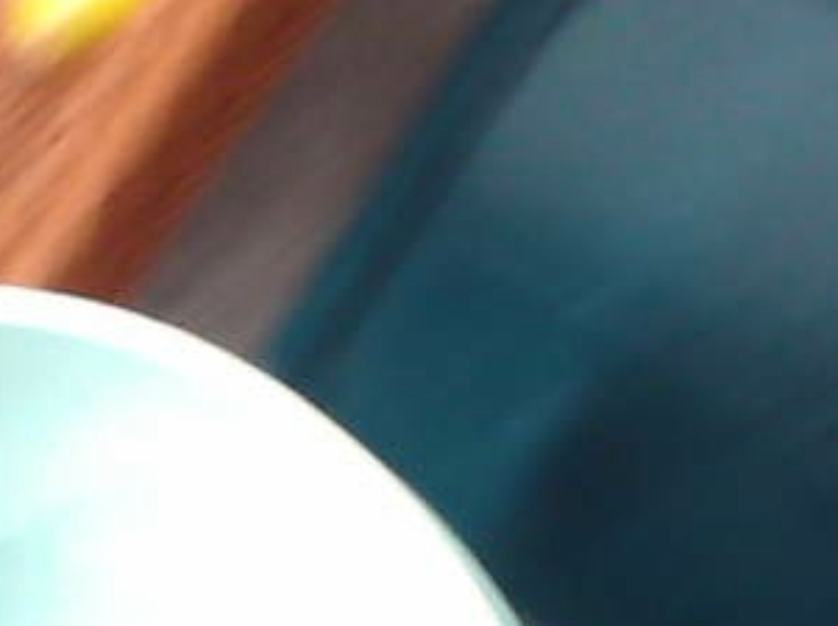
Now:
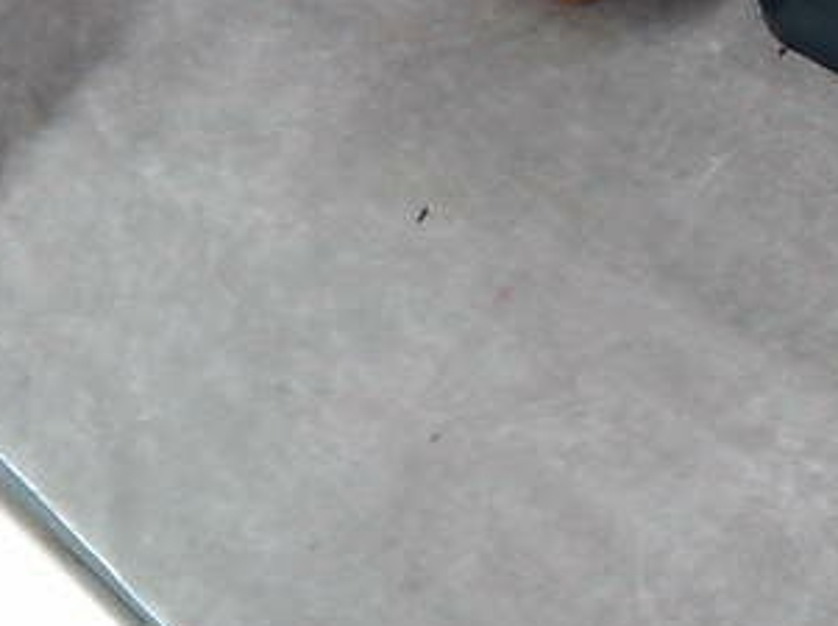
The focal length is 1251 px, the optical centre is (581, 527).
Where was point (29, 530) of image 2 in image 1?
out of view
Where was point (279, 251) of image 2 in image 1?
out of view
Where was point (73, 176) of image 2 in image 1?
out of view
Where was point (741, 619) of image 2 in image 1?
out of view
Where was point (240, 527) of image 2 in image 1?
out of view
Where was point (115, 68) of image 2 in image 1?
out of view
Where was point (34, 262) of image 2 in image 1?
out of view
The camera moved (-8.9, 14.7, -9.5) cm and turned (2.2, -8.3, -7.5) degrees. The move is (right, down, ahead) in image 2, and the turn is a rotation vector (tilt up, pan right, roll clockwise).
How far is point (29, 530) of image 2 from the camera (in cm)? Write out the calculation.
In image 1: out of view, so can't triangulate
Estimated depth ≈ 41.8 cm
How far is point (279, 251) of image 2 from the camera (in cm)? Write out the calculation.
In image 1: out of view, so can't triangulate
Estimated depth ≈ 41.5 cm
